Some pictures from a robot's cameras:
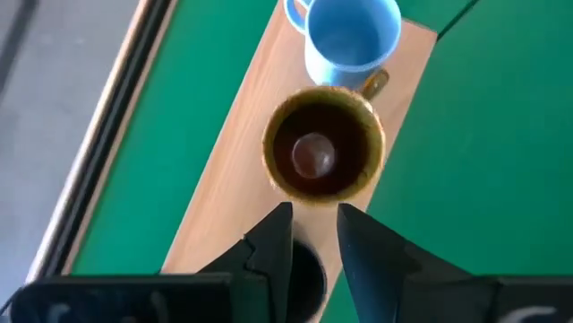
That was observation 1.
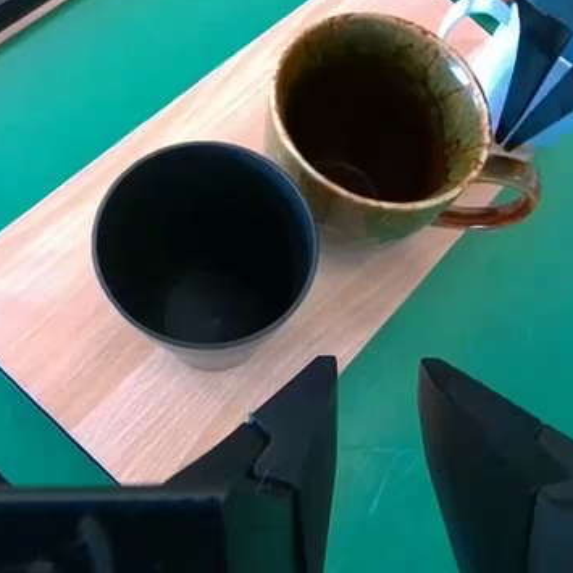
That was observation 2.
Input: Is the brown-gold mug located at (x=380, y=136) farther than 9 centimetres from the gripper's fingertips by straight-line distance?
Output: Yes
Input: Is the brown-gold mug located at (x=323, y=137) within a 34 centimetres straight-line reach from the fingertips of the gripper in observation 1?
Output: Yes
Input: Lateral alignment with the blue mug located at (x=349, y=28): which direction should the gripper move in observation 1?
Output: right
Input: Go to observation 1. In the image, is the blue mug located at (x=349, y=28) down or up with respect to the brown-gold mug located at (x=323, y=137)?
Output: up
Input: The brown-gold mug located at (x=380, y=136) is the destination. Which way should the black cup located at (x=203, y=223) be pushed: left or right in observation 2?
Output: right
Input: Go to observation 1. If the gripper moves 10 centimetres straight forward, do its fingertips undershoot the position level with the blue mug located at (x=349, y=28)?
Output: Yes
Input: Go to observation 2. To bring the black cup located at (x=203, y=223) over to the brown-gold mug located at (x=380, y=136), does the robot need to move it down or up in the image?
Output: up
